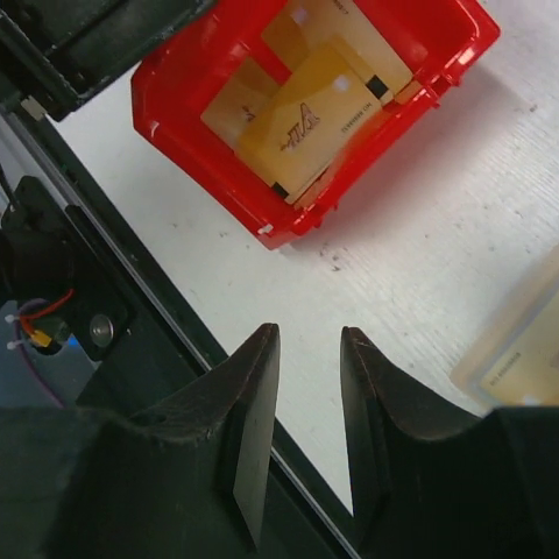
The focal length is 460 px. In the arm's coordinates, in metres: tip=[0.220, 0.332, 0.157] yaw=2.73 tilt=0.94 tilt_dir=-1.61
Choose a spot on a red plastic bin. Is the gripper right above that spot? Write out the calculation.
Red plastic bin: pixel (438, 35)
Going straight down, the gripper lands at: (424, 304)
Offset right in the picture ≈ 0.021 m
Offset up in the picture ≈ 0.137 m
Picture right, in the arm's axes = (cos(yaw), sin(yaw)) = (cos(2.73), sin(2.73)) = (-0.916, 0.400)
Picture up, in the arm's axes = (-sin(yaw), cos(yaw)) = (-0.400, -0.916)
Move = offset right * picture right + offset up * picture up = 0.021 * (-0.916, 0.400) + 0.137 * (-0.400, -0.916) = (-0.074, -0.117) m
Goal = tip + move = (0.220, 0.332) + (-0.074, -0.117) = (0.146, 0.215) m
Length of the move = sqrt((-0.074)^2 + (-0.117)^2) = 0.138 m
Lined up (within 0.02 m)? 0.138 >= 0.02, so no
